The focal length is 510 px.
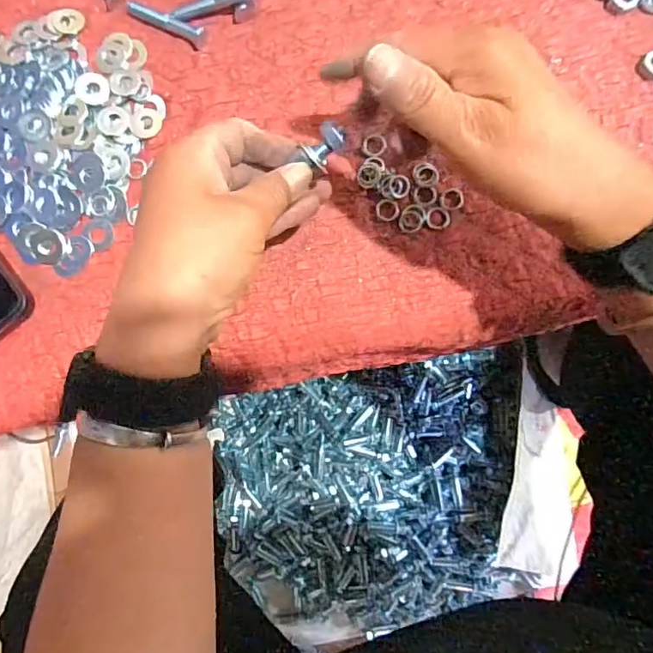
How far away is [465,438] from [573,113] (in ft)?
1.749

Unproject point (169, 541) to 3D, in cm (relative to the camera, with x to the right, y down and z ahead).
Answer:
(-7.0, 9.4, 21.9)

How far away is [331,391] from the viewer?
68.5cm

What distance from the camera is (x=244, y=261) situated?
0.216m

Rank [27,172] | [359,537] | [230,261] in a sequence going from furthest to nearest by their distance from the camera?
[359,537] > [27,172] > [230,261]

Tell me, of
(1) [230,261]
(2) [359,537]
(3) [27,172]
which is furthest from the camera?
(2) [359,537]

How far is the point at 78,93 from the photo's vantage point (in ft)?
1.033

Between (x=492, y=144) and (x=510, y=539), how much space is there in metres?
0.607

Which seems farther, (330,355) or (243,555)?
(243,555)

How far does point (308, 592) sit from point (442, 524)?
0.695ft

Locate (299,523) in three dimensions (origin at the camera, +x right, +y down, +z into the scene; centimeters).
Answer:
(-4.2, 26.9, 70.4)

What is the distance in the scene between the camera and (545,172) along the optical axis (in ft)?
0.706

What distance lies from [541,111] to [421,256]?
0.398 ft

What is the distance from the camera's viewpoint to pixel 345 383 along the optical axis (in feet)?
2.240

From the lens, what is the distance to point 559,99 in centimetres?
22.3

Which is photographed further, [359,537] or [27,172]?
[359,537]

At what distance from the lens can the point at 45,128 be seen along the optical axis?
31.1 centimetres

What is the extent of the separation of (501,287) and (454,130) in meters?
0.134

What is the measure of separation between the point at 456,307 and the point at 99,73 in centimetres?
27.7

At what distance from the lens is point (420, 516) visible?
681mm

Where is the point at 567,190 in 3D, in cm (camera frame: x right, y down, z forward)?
(9.4, -5.4, 21.6)

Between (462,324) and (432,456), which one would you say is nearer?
(462,324)

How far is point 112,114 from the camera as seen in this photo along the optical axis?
31.8cm
